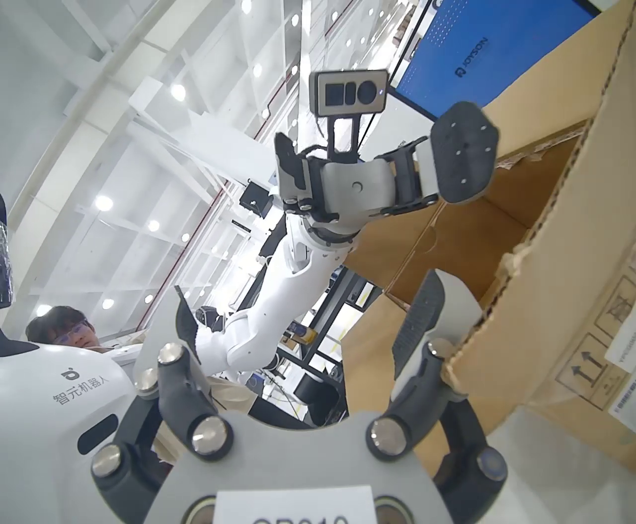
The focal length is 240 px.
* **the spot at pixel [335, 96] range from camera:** 20.5 centimetres
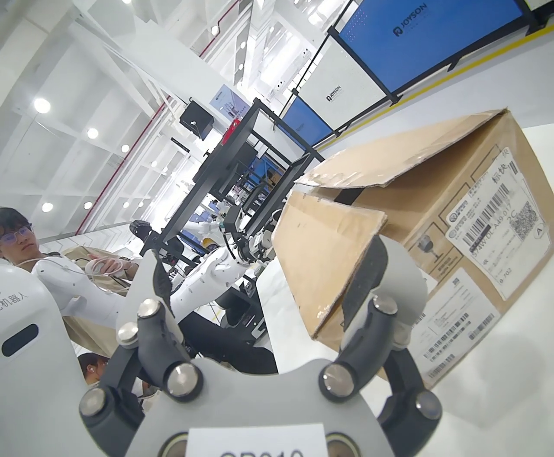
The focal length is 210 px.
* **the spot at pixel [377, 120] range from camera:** 266.7 centimetres
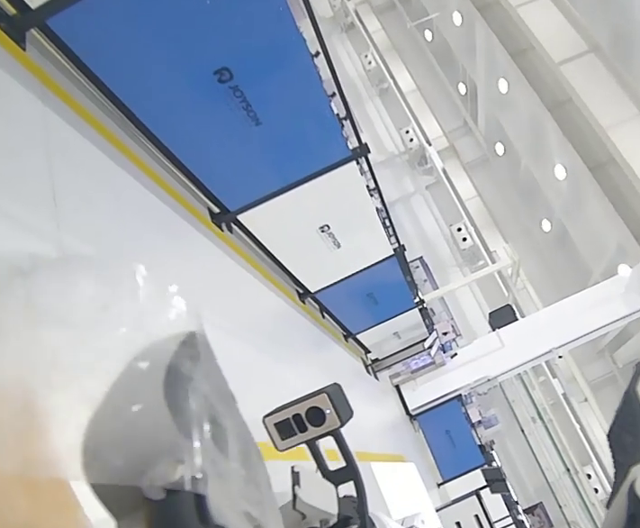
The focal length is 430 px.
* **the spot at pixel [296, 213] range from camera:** 338.7 centimetres
